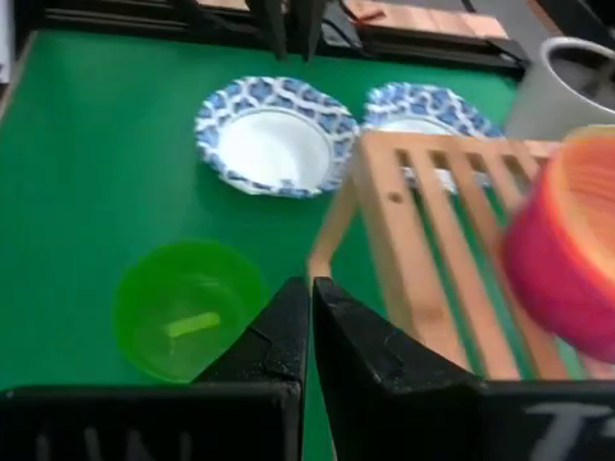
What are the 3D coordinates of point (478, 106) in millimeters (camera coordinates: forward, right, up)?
(626, 248, 181)

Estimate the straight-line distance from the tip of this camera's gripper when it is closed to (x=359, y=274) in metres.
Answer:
0.313

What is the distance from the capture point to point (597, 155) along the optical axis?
0.780 feet

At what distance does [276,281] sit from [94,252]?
0.168m

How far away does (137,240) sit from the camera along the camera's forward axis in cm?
38.0

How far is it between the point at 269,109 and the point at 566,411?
496mm

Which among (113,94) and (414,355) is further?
(113,94)

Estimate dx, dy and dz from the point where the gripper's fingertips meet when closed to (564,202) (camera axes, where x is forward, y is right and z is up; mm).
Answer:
(82, 111, 31)

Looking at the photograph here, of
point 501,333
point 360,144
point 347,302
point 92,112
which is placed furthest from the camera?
point 92,112

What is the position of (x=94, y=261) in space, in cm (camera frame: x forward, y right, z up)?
(35.8, -19.1, -2.8)

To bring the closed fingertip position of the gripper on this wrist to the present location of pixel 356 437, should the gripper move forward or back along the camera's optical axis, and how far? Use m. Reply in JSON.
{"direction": "back", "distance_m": 0.040}

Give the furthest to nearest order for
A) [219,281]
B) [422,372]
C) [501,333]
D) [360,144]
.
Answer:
[219,281], [360,144], [501,333], [422,372]

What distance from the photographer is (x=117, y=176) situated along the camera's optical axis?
41.4 cm

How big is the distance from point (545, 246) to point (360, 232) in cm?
25.3

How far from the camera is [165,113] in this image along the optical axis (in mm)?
480

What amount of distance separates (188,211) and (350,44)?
0.371m

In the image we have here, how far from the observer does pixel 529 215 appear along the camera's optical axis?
212 mm

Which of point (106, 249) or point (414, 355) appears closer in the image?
point (414, 355)

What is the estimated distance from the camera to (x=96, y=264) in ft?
1.172

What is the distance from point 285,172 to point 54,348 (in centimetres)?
28.2

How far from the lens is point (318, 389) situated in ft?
1.136

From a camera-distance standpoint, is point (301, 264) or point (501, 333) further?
point (301, 264)

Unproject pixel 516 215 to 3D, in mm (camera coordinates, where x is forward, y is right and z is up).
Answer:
(229, 111, 8)

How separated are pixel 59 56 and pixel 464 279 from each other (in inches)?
20.90

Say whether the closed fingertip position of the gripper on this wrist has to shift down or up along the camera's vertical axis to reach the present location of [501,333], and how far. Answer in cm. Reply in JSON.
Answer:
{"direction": "down", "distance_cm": 3.3}

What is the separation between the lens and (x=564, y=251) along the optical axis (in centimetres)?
19.0

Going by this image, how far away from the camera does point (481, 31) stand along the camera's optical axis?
2.486ft
